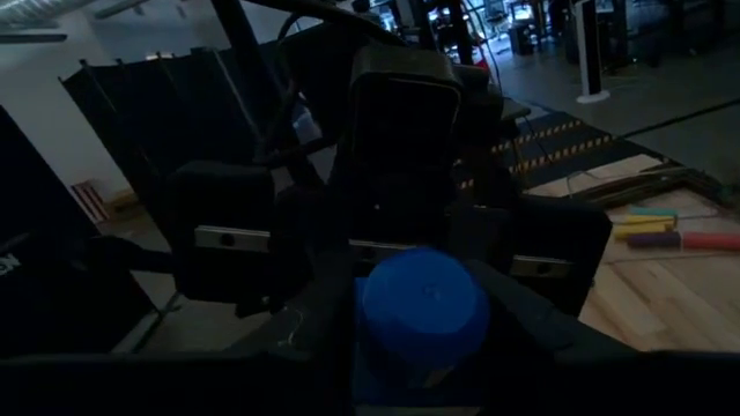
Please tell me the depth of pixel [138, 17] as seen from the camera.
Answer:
4.45 metres.
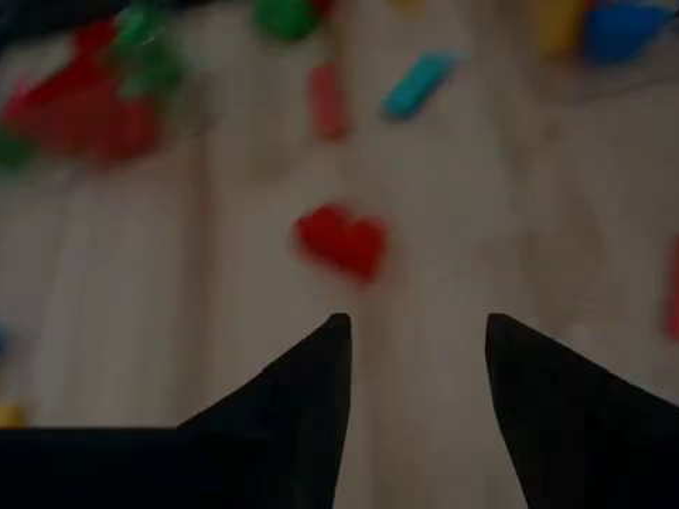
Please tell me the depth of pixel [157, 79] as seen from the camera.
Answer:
0.45 metres.
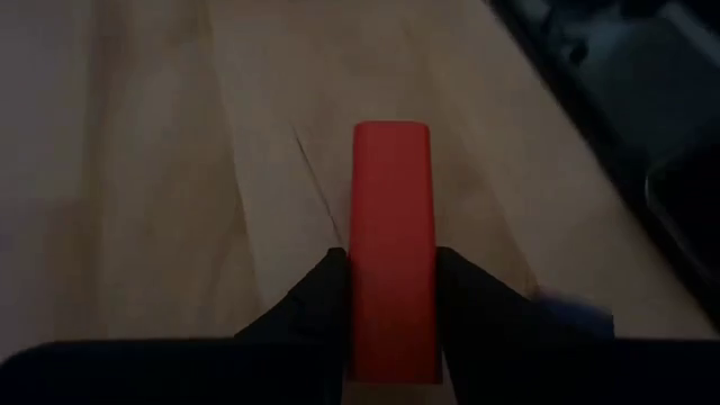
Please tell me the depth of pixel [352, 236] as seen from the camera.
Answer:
0.10 metres.
